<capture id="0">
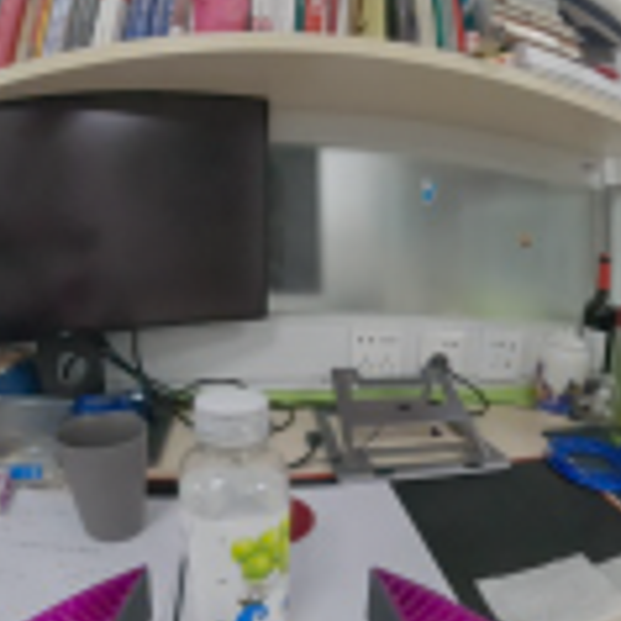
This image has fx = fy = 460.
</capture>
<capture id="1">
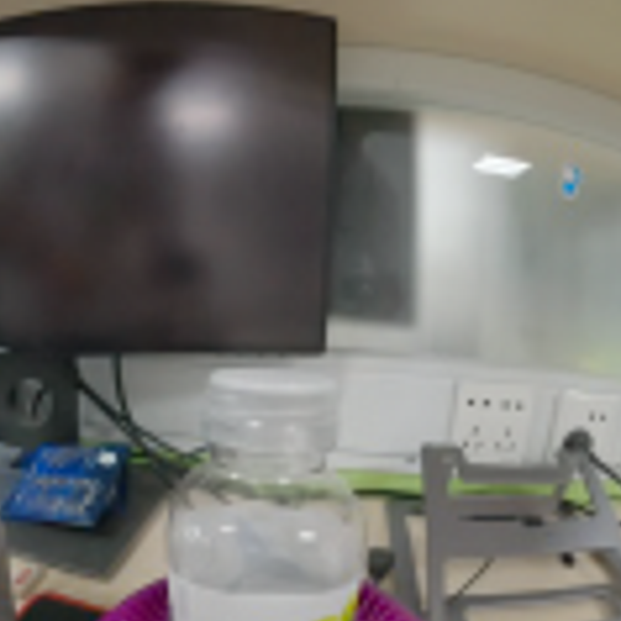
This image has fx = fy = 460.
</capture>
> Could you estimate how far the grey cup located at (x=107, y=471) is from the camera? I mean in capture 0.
32.9 cm
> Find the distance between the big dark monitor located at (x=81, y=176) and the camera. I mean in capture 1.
33.4 cm
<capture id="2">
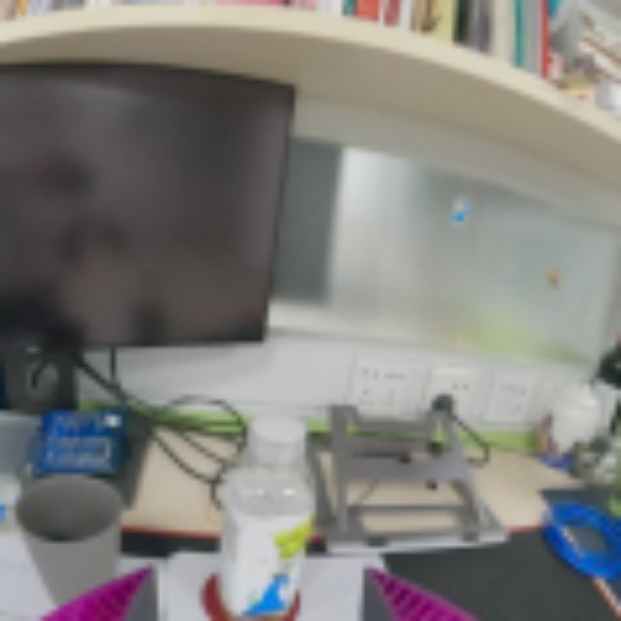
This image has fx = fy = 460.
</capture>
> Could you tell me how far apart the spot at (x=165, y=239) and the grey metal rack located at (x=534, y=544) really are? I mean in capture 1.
37.4 cm
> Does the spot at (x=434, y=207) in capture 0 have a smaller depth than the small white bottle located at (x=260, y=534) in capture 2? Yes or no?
no
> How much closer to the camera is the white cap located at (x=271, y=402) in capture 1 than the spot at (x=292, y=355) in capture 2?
52.8 cm
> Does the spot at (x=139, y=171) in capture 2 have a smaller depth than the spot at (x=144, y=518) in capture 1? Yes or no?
no
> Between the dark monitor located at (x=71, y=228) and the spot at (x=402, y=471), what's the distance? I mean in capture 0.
50.4 cm
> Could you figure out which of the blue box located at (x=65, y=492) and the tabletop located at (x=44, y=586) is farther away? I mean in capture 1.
the blue box
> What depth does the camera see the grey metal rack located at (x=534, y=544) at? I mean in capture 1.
28.3 cm
